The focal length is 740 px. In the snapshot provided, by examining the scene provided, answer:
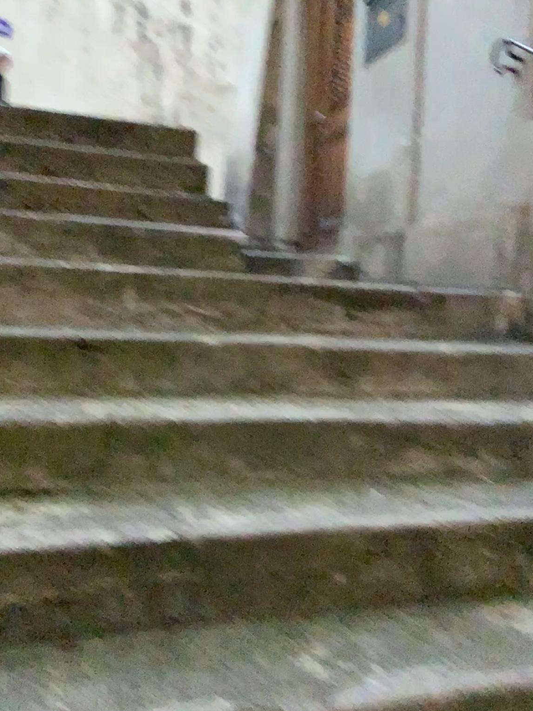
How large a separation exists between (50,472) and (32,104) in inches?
89.2

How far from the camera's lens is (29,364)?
1705 mm

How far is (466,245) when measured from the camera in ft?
9.32

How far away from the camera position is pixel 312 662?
1.17 metres

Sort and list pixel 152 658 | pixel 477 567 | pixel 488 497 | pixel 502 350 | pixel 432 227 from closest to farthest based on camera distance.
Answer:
pixel 152 658
pixel 477 567
pixel 488 497
pixel 502 350
pixel 432 227

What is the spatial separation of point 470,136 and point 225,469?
1.96 meters

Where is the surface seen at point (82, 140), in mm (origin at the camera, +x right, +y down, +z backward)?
(-748, -873, -2981)

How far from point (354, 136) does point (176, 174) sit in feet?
3.39

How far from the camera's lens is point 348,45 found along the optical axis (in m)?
3.84

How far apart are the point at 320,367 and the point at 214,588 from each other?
29.9 inches

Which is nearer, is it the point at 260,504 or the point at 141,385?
the point at 260,504

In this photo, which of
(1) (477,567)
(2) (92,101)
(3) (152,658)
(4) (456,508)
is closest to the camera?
(3) (152,658)

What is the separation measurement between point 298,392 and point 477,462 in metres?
0.51

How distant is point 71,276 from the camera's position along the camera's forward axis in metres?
2.09

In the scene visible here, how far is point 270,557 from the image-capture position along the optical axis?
140 cm

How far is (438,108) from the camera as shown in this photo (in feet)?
10.6

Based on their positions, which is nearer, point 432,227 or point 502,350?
point 502,350

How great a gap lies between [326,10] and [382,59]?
65 centimetres

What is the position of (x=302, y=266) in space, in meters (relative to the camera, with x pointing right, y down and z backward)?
(0.12, -0.29, -2.44)

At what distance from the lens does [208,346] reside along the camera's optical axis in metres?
1.92

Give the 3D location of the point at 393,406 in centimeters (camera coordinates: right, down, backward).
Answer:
(33, 13, -193)

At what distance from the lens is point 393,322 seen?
90.7 inches

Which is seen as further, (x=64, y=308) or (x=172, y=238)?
(x=172, y=238)
